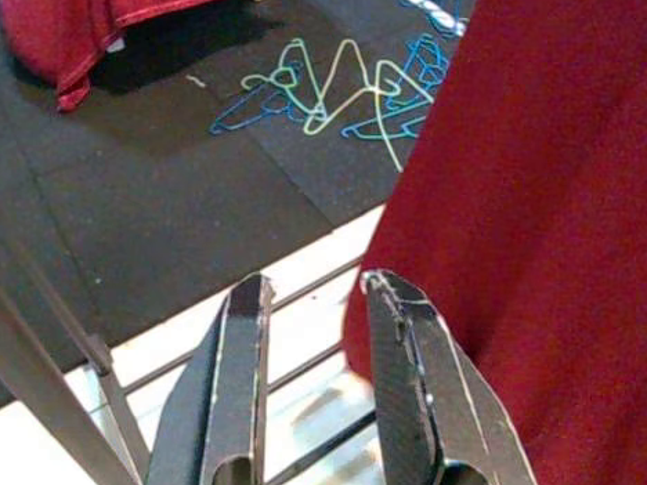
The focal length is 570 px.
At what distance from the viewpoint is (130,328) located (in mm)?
969

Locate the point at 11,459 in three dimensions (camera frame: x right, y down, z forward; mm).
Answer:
(-461, 321, 821)

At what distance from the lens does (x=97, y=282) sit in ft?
3.349

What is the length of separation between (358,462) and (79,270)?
60.3 cm

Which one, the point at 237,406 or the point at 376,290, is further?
the point at 376,290

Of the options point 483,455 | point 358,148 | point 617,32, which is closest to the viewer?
point 483,455

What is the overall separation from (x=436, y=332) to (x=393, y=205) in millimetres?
403

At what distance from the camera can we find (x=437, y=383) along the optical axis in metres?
0.079

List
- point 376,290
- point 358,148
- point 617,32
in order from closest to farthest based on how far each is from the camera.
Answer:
1. point 376,290
2. point 617,32
3. point 358,148

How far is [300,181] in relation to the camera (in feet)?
3.919

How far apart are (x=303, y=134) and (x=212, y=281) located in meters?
0.431

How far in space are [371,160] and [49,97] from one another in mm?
799

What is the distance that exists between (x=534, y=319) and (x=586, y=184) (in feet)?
0.313

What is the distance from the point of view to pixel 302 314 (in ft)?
3.290

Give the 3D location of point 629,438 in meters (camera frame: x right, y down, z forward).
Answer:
(0.181, 0.116, 0.353)

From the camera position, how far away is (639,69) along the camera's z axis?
301 mm

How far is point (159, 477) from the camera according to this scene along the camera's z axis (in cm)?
6.9

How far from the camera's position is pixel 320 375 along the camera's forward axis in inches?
36.92

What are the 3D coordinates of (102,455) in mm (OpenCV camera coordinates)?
(-126, 122, 321)

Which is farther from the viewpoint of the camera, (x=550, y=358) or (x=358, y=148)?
(x=358, y=148)

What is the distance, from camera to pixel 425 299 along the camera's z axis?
0.318 ft

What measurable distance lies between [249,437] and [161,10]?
129.4cm
